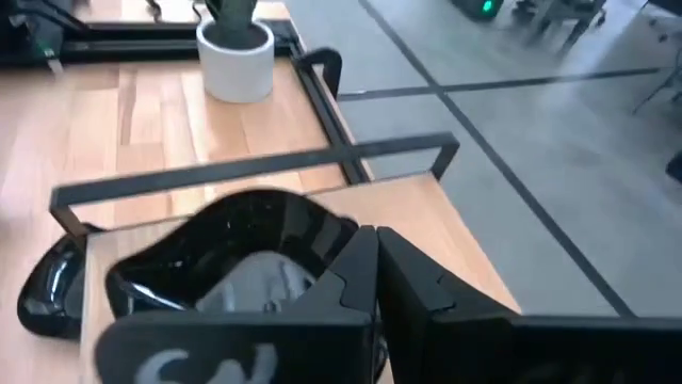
**Question:** Please report the distance between the lens and the spot at column 559, row 107.
**Answer:** roughly 7.8ft

**Question:** Which of the two, the spot at column 434, row 268 or the black plate near column 229, row 256, is further from the camera?
**Answer:** the black plate near column 229, row 256

**Question:** Find the depth of the spot at column 569, row 49.
**Answer:** roughly 9.9ft

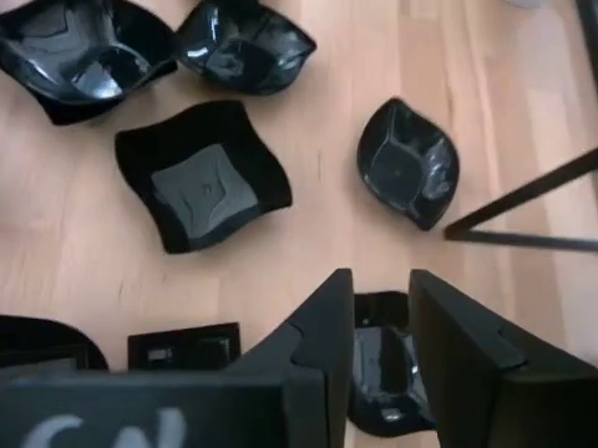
**Question:** Please report the distance between the lens and the plate near column 378, row 361.
**Answer:** roughly 0.9ft

**Question:** Which of the two, the spot at column 90, row 158 or the spot at column 556, row 279, is further from the camera?
**Answer:** the spot at column 556, row 279

**Question:** Find the depth of the spot at column 305, row 125.
**Answer:** roughly 1.1ft

